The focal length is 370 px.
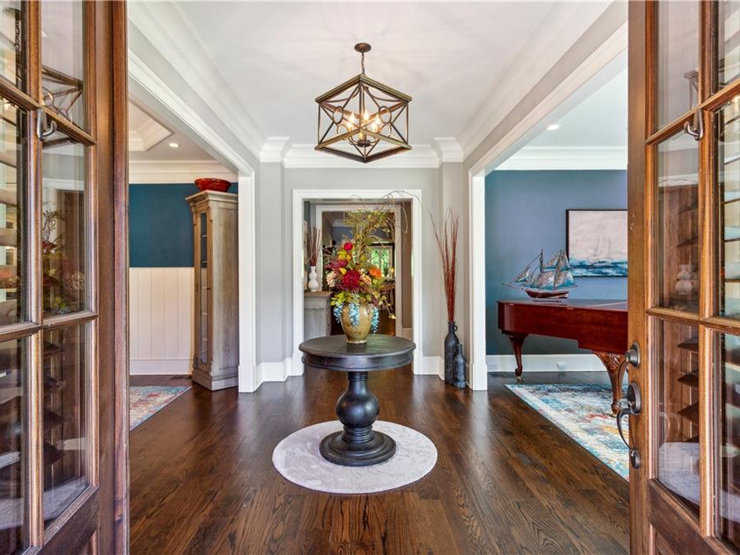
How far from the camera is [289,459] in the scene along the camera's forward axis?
239 centimetres

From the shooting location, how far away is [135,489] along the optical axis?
81.2 inches

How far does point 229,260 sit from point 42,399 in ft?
11.2

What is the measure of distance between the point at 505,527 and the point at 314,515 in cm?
93

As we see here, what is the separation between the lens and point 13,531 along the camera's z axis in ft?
2.09

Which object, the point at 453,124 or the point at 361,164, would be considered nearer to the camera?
the point at 453,124

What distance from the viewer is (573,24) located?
2.02 metres

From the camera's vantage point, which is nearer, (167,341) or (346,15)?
(346,15)

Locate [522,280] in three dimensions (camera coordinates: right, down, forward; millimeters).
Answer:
(1642, 32, 4000)

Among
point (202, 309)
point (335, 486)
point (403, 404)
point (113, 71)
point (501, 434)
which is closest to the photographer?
point (113, 71)

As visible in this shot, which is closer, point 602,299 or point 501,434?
point 501,434

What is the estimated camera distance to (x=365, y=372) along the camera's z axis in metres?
2.34

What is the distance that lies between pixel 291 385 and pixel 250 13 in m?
3.34

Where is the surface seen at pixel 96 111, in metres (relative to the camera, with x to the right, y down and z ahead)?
(-0.63, -0.38, 0.85)

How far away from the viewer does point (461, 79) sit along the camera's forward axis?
2.81 meters

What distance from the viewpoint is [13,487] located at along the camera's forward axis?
2.11 ft

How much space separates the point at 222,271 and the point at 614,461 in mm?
3697

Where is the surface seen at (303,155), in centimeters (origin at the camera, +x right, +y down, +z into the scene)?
(-78, -143, 433)

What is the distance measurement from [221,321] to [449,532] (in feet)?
9.89

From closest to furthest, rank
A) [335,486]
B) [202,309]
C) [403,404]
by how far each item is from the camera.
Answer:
[335,486], [403,404], [202,309]

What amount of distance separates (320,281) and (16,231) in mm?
4796

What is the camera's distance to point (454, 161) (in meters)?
4.20

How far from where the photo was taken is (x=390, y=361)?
2274 mm
